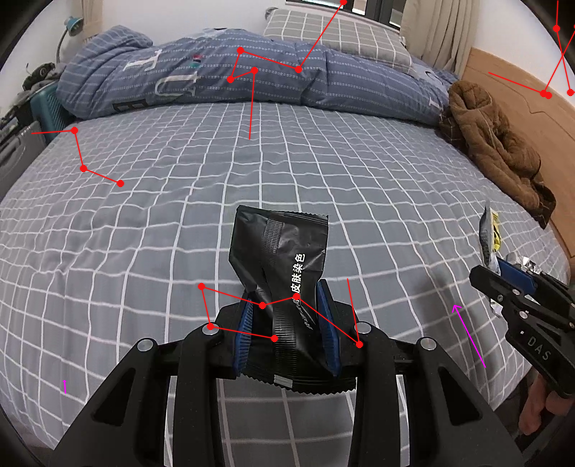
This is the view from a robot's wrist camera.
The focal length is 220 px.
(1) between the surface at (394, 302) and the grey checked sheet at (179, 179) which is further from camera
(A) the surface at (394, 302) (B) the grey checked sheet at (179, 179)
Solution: B
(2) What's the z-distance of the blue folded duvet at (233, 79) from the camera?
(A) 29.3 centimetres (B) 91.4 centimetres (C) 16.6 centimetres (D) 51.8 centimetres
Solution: D
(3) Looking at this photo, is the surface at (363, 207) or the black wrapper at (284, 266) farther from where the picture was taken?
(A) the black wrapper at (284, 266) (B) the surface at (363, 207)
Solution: B
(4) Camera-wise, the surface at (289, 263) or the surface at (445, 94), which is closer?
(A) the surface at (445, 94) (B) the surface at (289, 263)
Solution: B
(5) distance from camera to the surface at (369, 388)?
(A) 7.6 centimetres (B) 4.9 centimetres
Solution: B
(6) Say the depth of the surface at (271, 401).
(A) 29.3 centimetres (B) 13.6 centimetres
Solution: B
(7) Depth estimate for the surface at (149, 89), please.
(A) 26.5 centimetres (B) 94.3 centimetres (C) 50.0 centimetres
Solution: C
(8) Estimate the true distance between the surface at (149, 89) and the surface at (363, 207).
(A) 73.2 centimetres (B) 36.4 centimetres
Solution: A
